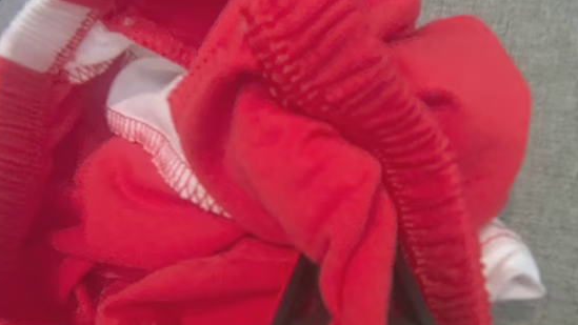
farther object (the spot at (27,175) | the spot at (319,58)):
the spot at (27,175)
the spot at (287,109) depth:
9.2 centimeters
the spot at (4,285) depth:
14.3 centimeters
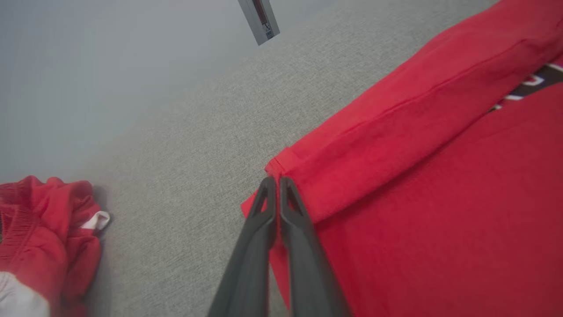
farther object (the spot at (96,280) | the spot at (183,267)):
the spot at (96,280)
the spot at (281,155) depth:
14.9 centimeters
the spot at (55,118) depth:
52.0 centimeters
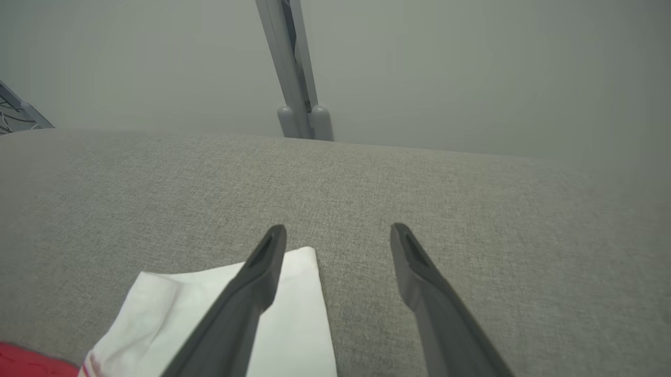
farther object (the spot at (443,131) | the spot at (43,236)):
the spot at (443,131)
the grey post at (291,70) depth:
47.1 centimeters
the spot at (158,191) depth:
23.9 centimeters
